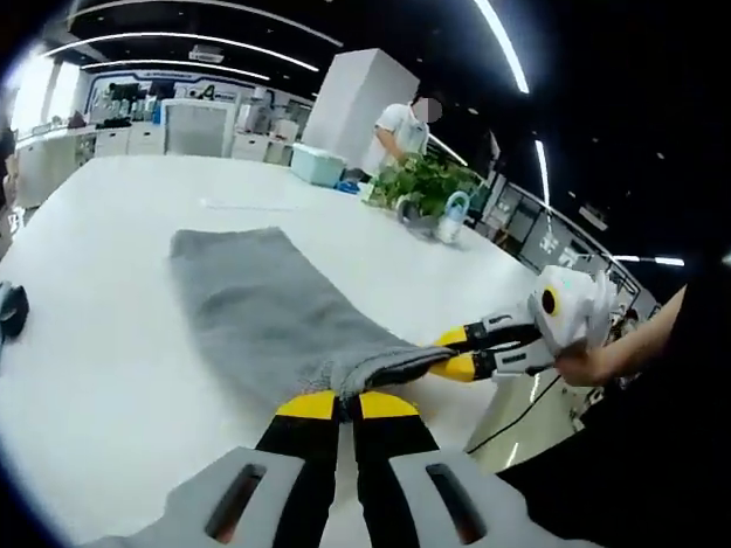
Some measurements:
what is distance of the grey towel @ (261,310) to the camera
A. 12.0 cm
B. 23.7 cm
B
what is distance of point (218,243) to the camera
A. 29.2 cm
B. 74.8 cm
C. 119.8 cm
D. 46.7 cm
A
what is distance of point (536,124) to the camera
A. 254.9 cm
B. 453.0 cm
A
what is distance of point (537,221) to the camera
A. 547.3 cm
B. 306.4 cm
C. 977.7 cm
A
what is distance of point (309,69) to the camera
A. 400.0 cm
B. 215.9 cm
A
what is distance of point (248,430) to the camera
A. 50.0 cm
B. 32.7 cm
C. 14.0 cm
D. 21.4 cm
C
